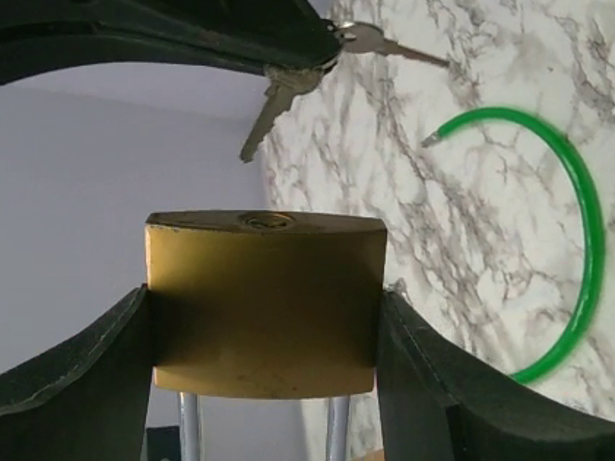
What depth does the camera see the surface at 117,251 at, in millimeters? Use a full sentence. Looking through the camera, the surface at 117,251 is about 904 mm away.
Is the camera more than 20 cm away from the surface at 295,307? no
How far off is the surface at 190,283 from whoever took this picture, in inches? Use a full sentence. From where the picture was taken, the surface at 190,283 is about 5.2 in away.
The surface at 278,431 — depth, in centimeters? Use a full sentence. Along the camera's viewing axis, the surface at 278,431 is 88.6 cm out.
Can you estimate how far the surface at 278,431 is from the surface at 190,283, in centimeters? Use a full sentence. The segment joining the surface at 190,283 and the surface at 278,431 has a length of 81.3 cm.
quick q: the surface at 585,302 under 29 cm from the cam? no
